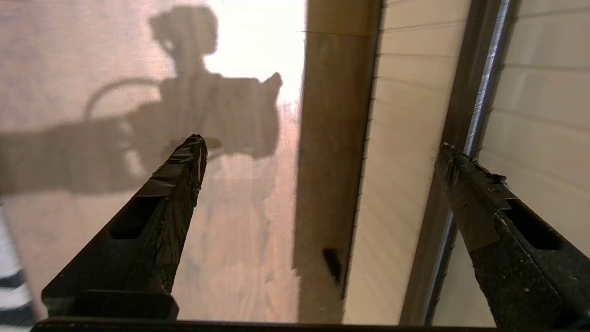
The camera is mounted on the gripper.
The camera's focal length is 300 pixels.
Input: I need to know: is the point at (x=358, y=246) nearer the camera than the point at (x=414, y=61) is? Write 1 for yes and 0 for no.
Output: 0
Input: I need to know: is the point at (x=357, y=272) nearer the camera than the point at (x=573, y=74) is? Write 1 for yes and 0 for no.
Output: 0
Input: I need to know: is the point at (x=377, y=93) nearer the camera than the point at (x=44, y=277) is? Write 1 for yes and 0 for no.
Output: 1
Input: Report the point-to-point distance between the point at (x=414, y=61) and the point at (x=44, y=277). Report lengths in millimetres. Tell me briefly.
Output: Measured in 3D, the distance from the point at (x=414, y=61) to the point at (x=44, y=277) is 544 millimeters.
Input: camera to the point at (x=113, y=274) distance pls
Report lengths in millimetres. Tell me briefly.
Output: The depth of the point at (x=113, y=274) is 66 millimeters.
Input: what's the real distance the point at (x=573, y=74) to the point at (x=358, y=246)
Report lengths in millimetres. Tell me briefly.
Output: The distance separating the point at (x=573, y=74) and the point at (x=358, y=246) is roughly 269 millimeters.
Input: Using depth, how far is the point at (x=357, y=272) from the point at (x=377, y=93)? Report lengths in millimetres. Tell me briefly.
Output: Between the point at (x=357, y=272) and the point at (x=377, y=93), the distance is 201 millimeters.
